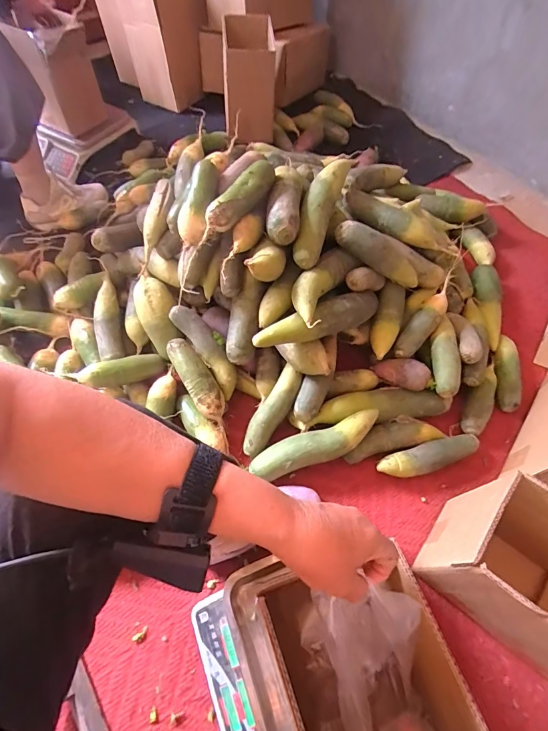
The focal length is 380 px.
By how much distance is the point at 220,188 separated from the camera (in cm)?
67.8

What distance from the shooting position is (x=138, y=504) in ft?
0.854

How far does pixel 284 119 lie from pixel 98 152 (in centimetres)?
62.7

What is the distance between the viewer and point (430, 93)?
52.01 inches

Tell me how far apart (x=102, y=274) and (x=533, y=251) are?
1.143 metres

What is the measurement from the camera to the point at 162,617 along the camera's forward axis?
647mm

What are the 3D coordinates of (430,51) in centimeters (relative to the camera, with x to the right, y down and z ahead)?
(50.7, -101.6, 123.6)

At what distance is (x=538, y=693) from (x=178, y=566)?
68.6 cm

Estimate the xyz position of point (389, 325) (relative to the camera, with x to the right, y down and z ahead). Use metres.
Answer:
(0.235, -0.081, 0.778)

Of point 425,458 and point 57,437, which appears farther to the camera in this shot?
point 425,458

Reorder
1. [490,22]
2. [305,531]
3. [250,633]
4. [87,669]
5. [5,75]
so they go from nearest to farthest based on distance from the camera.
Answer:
[305,531] < [250,633] < [87,669] < [5,75] < [490,22]

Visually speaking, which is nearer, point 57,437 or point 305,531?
point 57,437

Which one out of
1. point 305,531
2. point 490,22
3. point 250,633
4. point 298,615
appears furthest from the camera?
point 490,22

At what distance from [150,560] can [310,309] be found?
1.564 feet

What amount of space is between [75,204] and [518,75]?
4.342ft

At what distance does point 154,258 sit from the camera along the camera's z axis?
30.75 inches

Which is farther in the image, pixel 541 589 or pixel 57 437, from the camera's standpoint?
pixel 541 589

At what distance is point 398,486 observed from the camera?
2.470 ft

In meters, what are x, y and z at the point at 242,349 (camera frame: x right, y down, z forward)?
(-0.061, -0.032, 0.756)

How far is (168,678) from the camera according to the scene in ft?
1.994

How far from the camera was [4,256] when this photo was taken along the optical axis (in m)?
0.947

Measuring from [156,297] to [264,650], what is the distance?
2.100 ft

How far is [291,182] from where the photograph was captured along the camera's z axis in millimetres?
712
